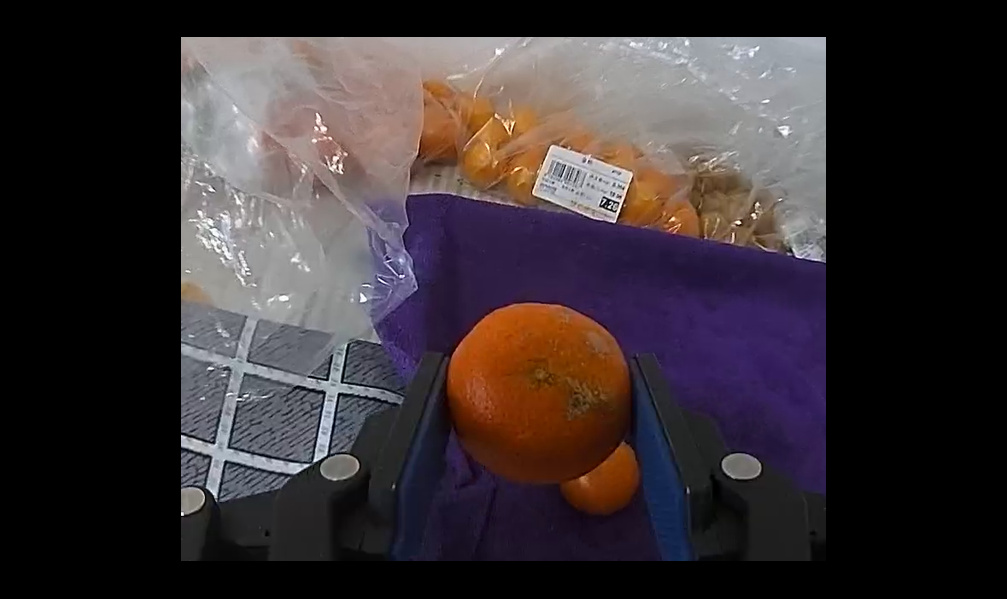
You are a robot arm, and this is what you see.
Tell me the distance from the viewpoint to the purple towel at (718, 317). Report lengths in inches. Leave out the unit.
11.7
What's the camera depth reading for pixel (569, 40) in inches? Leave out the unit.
12.1
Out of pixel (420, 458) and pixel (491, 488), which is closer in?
pixel (420, 458)
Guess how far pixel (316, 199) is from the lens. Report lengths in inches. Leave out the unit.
9.5
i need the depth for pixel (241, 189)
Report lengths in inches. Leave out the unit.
9.0
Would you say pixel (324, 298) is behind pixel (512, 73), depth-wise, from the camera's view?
Nope.
